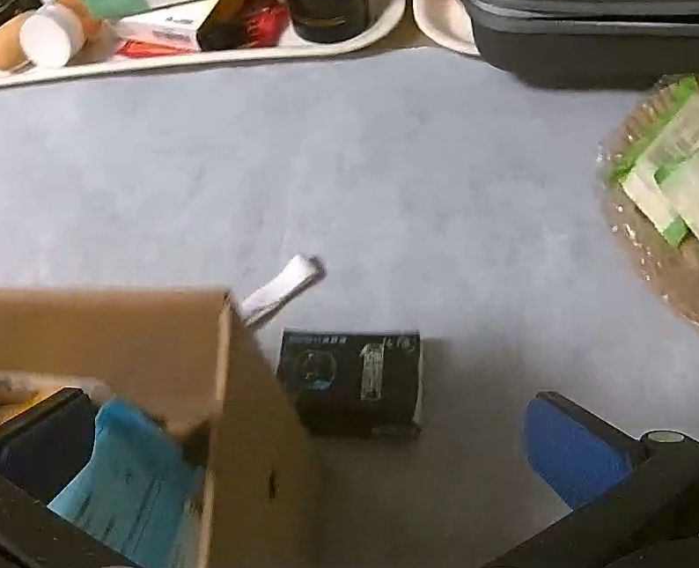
Of the spot at (x=98, y=498) and the spot at (x=77, y=113), the one nearer the lens is the spot at (x=98, y=498).
Seen from the camera, of the spot at (x=257, y=295) and the spot at (x=301, y=381) the further one is the spot at (x=257, y=295).
Measured from the camera, the spot at (x=480, y=278) is 38.0 cm away.
The real-world distance between the spot at (x=480, y=278) and the spot at (x=262, y=113) is approximately 20.6 cm.
The spot at (x=262, y=113) sits 47.2 cm from the camera.
The range from the camera to the spot at (x=233, y=113) is 47.6 cm.
